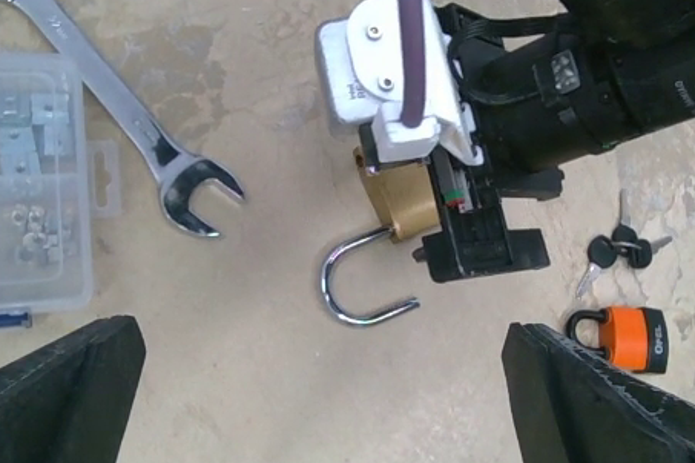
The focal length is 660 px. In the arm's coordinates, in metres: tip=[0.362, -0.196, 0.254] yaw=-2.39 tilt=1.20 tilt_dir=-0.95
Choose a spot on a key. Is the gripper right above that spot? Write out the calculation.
Key: pixel (600, 252)
Spot straight below the gripper: (203, 410)
Error right in the picture ~ 0.279 m
Error up in the picture ~ 0.118 m
Picture right, in the arm's axes = (cos(yaw), sin(yaw)) = (cos(-2.39), sin(-2.39)) = (-0.731, -0.683)
Picture up, in the arm's axes = (-sin(yaw), cos(yaw)) = (0.683, -0.731)
Move = error right * picture right + error up * picture up = 0.279 * (-0.731, -0.683) + 0.118 * (0.683, -0.731) = (-0.123, -0.277) m
Target = tip + move = (0.362, -0.196) + (-0.123, -0.277) = (0.239, -0.473) m
Distance to move = sqrt((-0.123)**2 + (-0.277)**2) = 0.303 m
Lined up (within 0.02 m)? 0.303 >= 0.02, so no
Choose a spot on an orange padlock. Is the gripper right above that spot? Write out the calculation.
Orange padlock: pixel (631, 328)
Spot straight below the gripper: (203, 410)
Error right in the picture ~ 0.284 m
Error up in the picture ~ 0.059 m
Picture right, in the arm's axes = (cos(yaw), sin(yaw)) = (cos(-2.39), sin(-2.39)) = (-0.731, -0.683)
Picture up, in the arm's axes = (-sin(yaw), cos(yaw)) = (0.683, -0.731)
Move = error right * picture right + error up * picture up = 0.284 * (-0.731, -0.683) + 0.059 * (0.683, -0.731) = (-0.167, -0.237) m
Target = tip + move = (0.362, -0.196) + (-0.167, -0.237) = (0.195, -0.433) m
Distance to move = sqrt((-0.167)**2 + (-0.237)**2) = 0.290 m
Lined up (within 0.02 m)? 0.290 >= 0.02, so no
